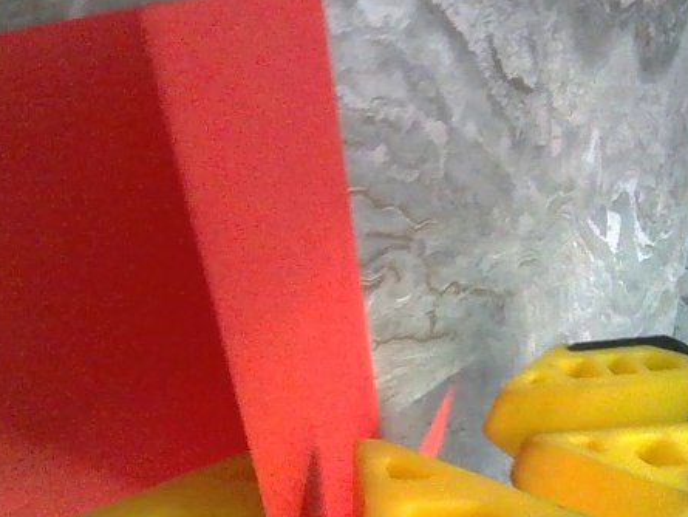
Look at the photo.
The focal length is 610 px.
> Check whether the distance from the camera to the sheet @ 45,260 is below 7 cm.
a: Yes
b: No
b
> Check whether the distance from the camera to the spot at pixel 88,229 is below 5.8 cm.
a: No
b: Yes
a
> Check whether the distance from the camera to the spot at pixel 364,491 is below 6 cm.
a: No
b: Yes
a
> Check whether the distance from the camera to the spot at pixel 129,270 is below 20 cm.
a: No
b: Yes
b
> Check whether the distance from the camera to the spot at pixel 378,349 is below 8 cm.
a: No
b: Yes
a
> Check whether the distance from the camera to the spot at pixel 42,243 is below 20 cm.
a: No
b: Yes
b
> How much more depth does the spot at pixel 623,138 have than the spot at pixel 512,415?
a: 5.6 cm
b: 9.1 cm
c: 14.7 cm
c
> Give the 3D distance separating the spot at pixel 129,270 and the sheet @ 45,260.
1.4 cm
